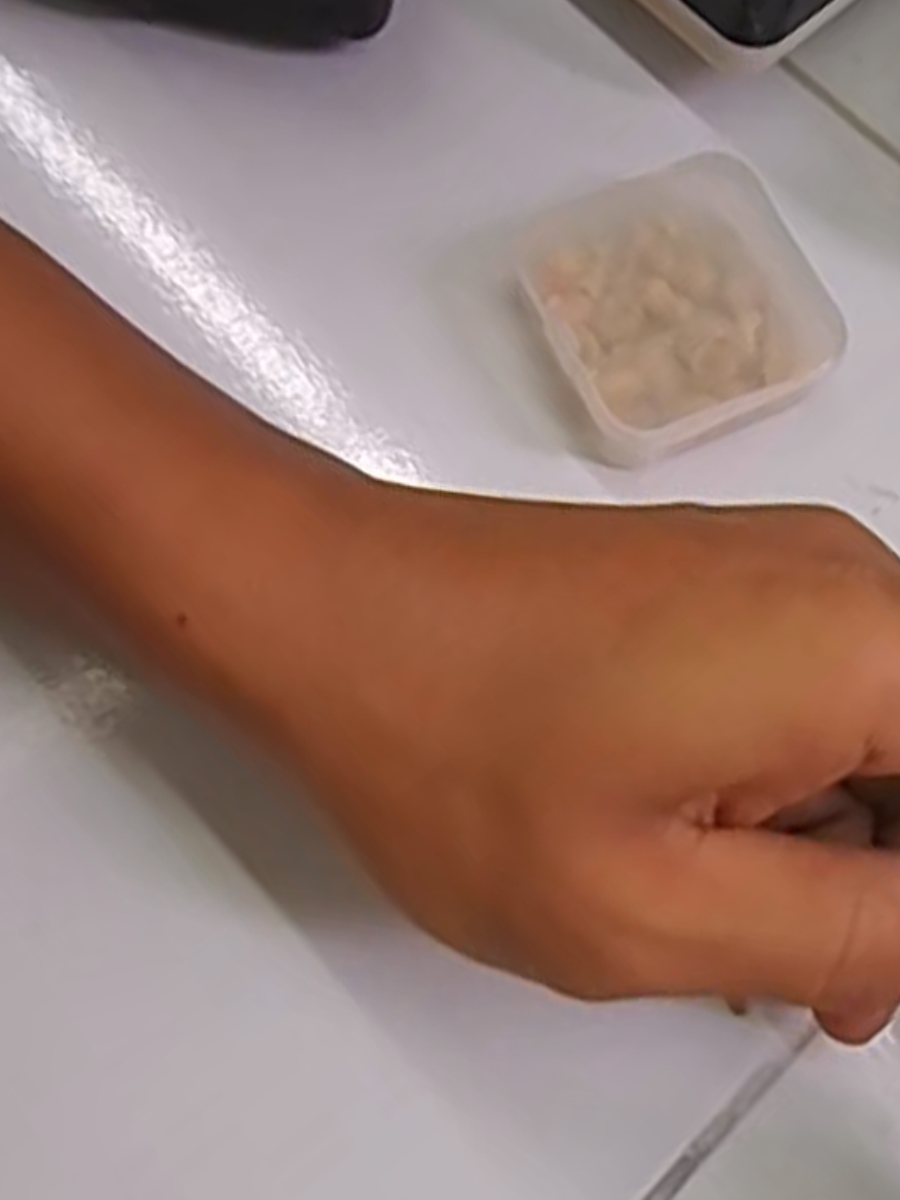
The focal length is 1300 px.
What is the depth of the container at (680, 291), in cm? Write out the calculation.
Edge pixels: (552, 362), (802, 253)
Real span: about 5.7 cm
Span in pixels = sqrt((802 - 552)^2 + (362 - 253)^2) = 273 px
Depth = focal length * real span / span in pixels = 1300 * 5.7 / 273 = 27.1 cm
